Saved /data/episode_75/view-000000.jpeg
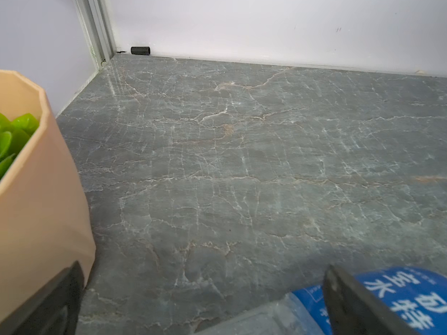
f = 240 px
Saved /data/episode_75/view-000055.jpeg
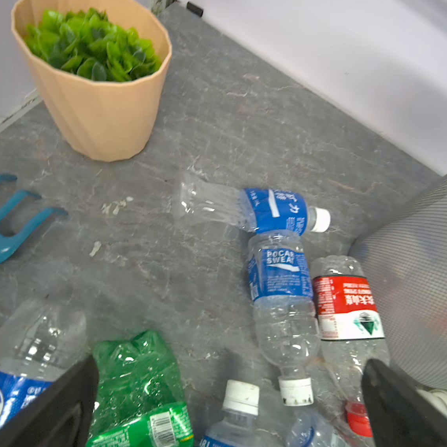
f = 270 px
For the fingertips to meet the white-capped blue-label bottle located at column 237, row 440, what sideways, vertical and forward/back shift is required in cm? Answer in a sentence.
The move is 1.5 centimetres to the right, 15.7 centimetres down and 6.0 centimetres forward.
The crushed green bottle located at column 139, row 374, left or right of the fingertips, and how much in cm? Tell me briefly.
Should be 6.8 centimetres to the left.
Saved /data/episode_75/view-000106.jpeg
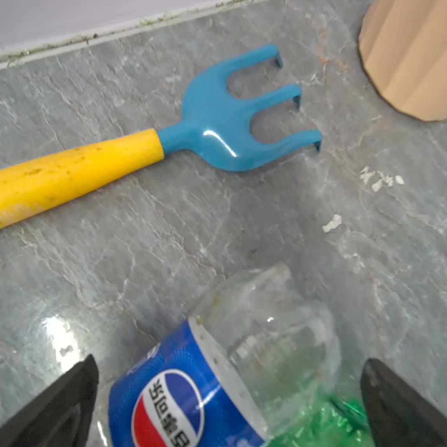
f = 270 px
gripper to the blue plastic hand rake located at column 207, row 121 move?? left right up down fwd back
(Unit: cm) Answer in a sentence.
That's 0.6 centimetres to the left, 6.9 centimetres up and 10.4 centimetres forward.
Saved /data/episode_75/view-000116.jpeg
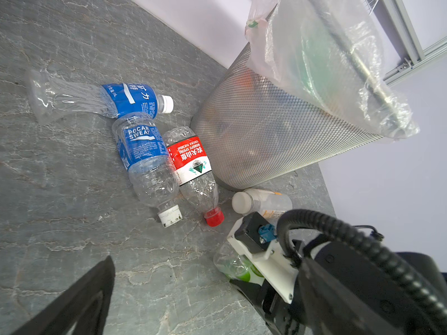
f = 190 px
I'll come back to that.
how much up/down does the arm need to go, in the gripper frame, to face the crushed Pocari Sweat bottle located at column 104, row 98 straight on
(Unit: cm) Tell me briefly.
A correction of 4.5 centimetres up.
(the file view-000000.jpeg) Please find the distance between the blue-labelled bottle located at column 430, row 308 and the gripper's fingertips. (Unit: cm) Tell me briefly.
Around 11.4 centimetres, I'd say.
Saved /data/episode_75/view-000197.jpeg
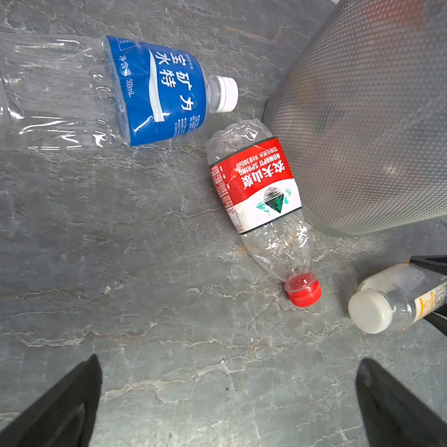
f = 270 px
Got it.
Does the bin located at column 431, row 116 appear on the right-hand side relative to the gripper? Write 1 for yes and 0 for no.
1
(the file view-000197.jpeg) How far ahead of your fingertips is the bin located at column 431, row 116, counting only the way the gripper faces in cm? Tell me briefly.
About 12.3 centimetres, forward only.
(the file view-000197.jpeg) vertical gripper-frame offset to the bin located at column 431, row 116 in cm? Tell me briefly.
Target offset 7.0 centimetres up.
